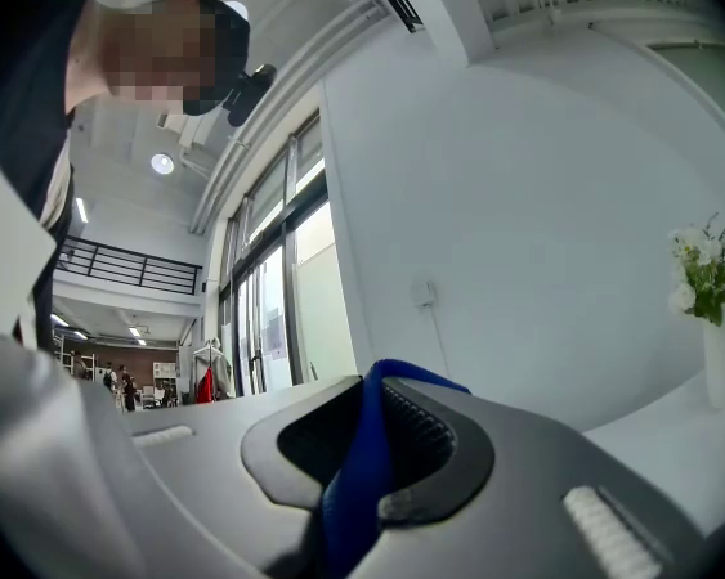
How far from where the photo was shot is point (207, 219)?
3.976 metres

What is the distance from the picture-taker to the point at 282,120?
2267mm

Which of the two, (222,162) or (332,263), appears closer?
(332,263)

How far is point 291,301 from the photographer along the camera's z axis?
5.505 ft

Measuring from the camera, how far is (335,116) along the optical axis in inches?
50.69

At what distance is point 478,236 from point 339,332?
104.6cm

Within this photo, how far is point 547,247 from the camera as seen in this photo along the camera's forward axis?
433 millimetres

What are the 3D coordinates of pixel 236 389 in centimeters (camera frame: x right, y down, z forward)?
(-176.5, 139.9, 232.3)

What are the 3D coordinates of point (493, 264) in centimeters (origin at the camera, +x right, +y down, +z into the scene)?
(41.5, -7.7, 53.8)

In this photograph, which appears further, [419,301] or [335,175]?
[335,175]

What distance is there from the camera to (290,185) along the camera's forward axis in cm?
212.3

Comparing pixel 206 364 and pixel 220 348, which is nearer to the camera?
pixel 206 364

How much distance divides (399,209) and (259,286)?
204.4 cm

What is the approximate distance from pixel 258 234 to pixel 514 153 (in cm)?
261.2

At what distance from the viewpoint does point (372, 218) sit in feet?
2.880

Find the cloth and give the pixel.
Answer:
(356, 496)

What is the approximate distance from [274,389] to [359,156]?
2.145m

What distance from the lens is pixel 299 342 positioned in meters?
1.574
